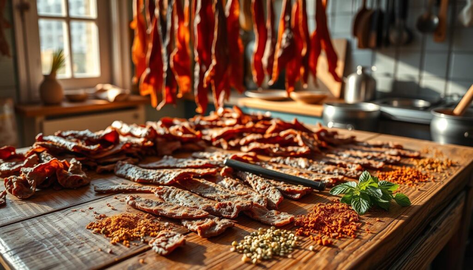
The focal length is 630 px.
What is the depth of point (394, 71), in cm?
268.8
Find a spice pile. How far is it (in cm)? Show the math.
Location: (127, 227)
Endpoints: (87, 228), (169, 225)
Span in the image = √((169 - 87)² + (228 - 225)²) = 82 px
Real span ≈ 14.2 cm
Distance = focal length · real span / span in the image = 630 · 14.2 / 82 = 109.1 cm
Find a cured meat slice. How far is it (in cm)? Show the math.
Location: (158, 173)
Endpoints: (114, 171), (215, 173)
Span in the image = √((215 - 114)² + (173 - 171)²) = 101 px
Real span ≈ 20.8 cm
Distance = focal length · real span / span in the image = 630 · 20.8 / 101 = 129.7 cm
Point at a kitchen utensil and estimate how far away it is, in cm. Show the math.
Location: (273, 174)
Endpoints: (223, 161), (324, 188)
Span in the image = √((324 - 223)² + (188 - 161)²) = 105 px
Real span ≈ 21.1 cm
Distance = focal length · real span / span in the image = 630 · 21.1 / 105 = 126.6 cm
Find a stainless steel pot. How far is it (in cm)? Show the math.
Location: (352, 116)
Endpoints: (322, 114), (379, 117)
Span in the image = √((379 - 322)² + (117 - 114)²) = 57 px
Real span ≈ 19.9 cm
Distance = focal length · real span / span in the image = 630 · 19.9 / 57 = 219.9 cm
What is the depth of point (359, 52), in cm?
278.3
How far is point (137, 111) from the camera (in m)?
2.90
